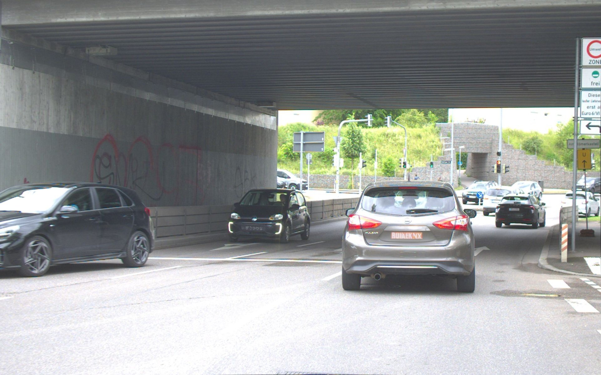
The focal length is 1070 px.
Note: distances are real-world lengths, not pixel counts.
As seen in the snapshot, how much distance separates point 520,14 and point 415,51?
5.82 meters

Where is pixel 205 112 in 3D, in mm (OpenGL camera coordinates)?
(-3182, 2446, -36768)

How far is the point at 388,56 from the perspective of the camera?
92.9 feet

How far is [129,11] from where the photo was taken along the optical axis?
23.3 m

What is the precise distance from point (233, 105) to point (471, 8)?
63.6 ft

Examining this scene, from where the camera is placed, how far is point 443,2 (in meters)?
21.6

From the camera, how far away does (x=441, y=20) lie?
22455mm

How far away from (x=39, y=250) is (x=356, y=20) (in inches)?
377

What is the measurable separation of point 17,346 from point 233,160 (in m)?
30.6

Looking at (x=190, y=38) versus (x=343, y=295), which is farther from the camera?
(x=190, y=38)

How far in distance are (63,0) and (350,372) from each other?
1704 centimetres

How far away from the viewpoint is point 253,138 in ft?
139

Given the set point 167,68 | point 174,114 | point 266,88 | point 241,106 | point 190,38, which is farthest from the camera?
point 241,106

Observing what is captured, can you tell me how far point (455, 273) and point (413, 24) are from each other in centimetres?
1089

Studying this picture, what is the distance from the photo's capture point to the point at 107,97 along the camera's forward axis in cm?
2898

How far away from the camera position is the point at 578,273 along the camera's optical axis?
717 inches

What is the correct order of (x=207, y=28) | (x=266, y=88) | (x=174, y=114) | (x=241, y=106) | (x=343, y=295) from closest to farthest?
1. (x=343, y=295)
2. (x=207, y=28)
3. (x=174, y=114)
4. (x=266, y=88)
5. (x=241, y=106)

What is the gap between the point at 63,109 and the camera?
26.6 metres

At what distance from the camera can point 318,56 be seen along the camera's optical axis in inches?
1119

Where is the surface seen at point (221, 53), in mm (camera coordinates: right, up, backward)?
(-2020, 3371, -28008)

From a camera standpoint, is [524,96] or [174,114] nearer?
[174,114]

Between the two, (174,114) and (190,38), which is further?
(174,114)

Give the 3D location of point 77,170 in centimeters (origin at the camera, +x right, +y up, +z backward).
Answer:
(-563, 34, -2728)
